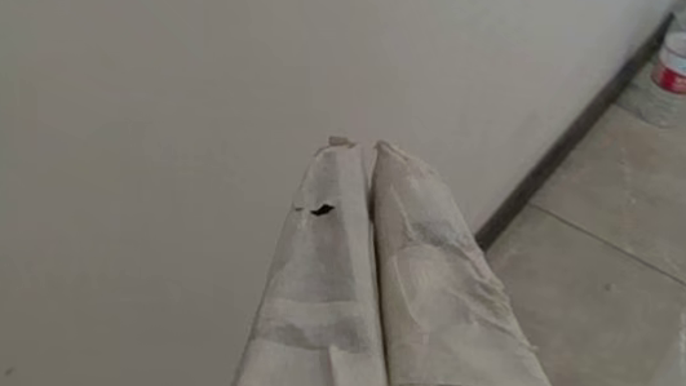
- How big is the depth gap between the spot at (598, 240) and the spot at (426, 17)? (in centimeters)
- Around 47.6 cm
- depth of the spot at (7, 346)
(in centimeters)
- Around 39.9 cm
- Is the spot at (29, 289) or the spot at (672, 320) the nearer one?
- The spot at (29, 289)
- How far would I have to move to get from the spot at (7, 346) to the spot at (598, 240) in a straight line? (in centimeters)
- Around 85.6 cm
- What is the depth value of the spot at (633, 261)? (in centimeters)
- Around 108.1 cm
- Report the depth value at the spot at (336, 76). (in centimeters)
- Around 55.0 cm
